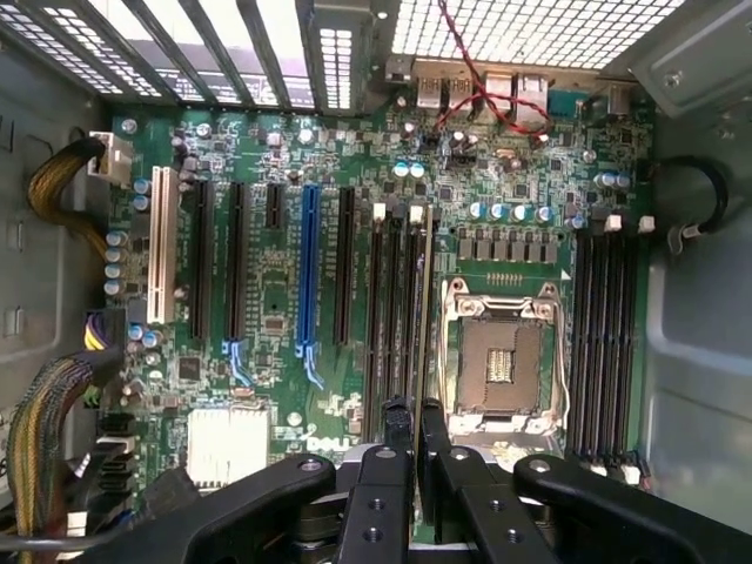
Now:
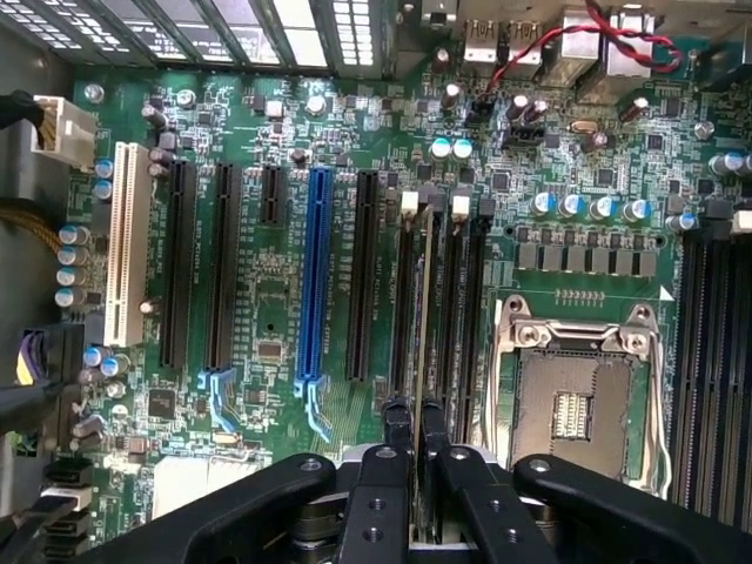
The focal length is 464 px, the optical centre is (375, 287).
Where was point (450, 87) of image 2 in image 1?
[407, 125]
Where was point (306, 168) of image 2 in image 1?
[298, 185]
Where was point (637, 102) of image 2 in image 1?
[541, 137]
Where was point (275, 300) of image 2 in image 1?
[277, 285]
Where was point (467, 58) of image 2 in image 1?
[419, 104]
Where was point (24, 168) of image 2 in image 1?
[77, 186]
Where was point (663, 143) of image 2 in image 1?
[561, 166]
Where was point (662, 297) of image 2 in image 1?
[562, 277]
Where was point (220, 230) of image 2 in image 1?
[235, 233]
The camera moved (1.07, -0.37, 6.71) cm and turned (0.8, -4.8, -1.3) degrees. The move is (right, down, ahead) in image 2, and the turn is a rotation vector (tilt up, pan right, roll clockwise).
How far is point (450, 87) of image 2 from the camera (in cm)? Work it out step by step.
Same point in image 1: (407, 125)
Lens distortion: small
Without the rotation = (407, 125) rotated by (-0.8, 4.8, 1.3) degrees = (450, 132)
Disparity in y = 132 − 87 = 45 px
Pixels from centre = 132 − 287 = -155 px
Depth = (focal length × move down − pixels from centre × move ahead) ÷ disparity = (464 × (-0.37) − (-155) × 6.71) ÷ 45 = (-171.68 − (-1040.05)) ÷ 45 = 868.37 ÷ 45 = 19.3 cm
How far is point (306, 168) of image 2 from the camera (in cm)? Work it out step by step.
Same point in image 1: (298, 185)
Lens distortion: small
Without the rotation = (298, 185) rotated by (-0.8, 4.8, 1.3) degrees = (340, 192)
Disparity in x = 340 − 306 = 34 px
Pixels from centre = 340 − 375 = -35 px
Depth = (focal length × move right − pixels from centre × move ahead) ÷ disparity = (464 × 1.07 − (-35) × 6.71) ÷ 34 = (496.48 − (-234.85)) ÷ 34 = 731.33 ÷ 34 = 21.5 cm
